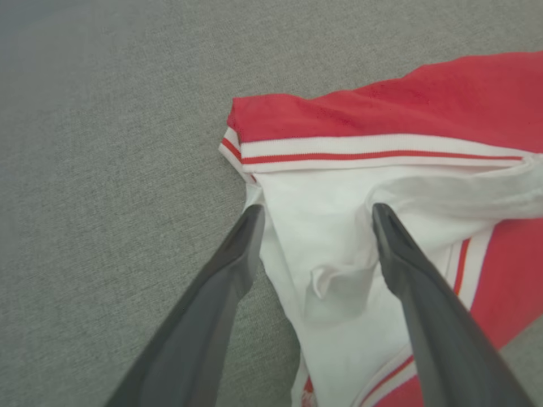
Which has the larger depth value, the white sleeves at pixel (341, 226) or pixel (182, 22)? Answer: pixel (182, 22)
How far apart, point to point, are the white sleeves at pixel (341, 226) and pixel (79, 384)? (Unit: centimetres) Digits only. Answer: 15.0
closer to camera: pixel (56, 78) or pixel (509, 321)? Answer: pixel (509, 321)
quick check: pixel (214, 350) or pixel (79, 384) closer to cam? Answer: pixel (214, 350)
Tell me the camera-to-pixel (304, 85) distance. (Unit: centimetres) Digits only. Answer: 18.2
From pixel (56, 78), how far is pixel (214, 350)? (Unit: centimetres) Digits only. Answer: 25.2
